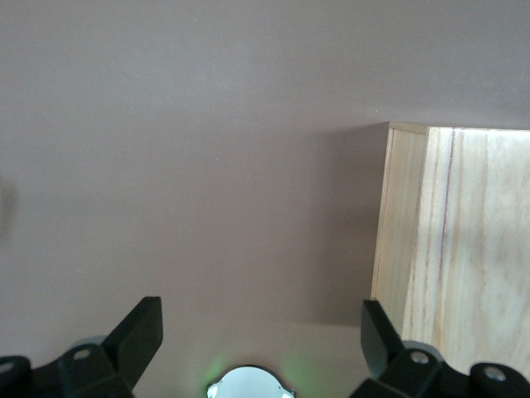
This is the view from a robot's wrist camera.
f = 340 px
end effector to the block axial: 261 mm
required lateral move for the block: Right
